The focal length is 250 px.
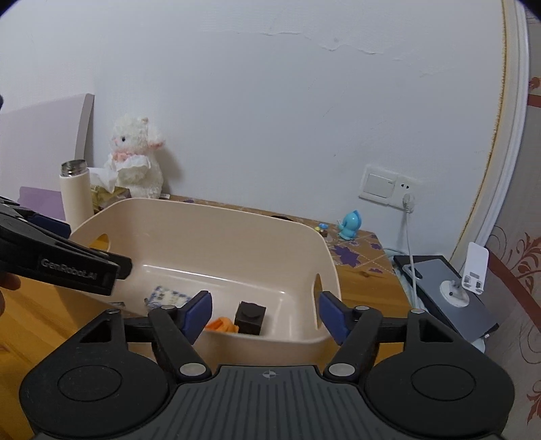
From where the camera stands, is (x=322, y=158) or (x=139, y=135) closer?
(x=139, y=135)

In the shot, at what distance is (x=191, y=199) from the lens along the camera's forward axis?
64.9 cm

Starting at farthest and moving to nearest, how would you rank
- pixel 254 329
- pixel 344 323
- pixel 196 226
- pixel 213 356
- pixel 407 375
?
pixel 196 226 → pixel 254 329 → pixel 213 356 → pixel 344 323 → pixel 407 375

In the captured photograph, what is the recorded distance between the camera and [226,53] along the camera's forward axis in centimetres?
46.9

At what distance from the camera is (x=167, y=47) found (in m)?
0.46

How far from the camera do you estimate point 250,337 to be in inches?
6.51

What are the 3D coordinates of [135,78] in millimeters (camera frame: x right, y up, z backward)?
(-350, 420, -498)

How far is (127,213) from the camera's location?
0.33 m

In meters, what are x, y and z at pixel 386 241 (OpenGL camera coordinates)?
(0.341, -0.010, -0.673)

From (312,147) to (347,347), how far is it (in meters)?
0.57

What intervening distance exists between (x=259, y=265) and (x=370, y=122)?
17.13 inches

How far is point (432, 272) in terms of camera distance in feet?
1.89

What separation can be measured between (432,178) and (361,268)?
1.144 feet

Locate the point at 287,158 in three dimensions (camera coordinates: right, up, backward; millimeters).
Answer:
(47, 193, -589)

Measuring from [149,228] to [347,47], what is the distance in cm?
56.5

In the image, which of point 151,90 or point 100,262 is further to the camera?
point 151,90

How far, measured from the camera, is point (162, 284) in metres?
0.36

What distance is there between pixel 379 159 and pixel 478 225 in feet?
1.34

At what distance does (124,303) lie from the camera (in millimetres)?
306

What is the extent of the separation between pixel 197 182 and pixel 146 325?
601 millimetres

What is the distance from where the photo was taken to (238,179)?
0.63m

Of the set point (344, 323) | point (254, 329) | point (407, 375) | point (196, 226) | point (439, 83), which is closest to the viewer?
point (407, 375)

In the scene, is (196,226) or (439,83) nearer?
(196,226)
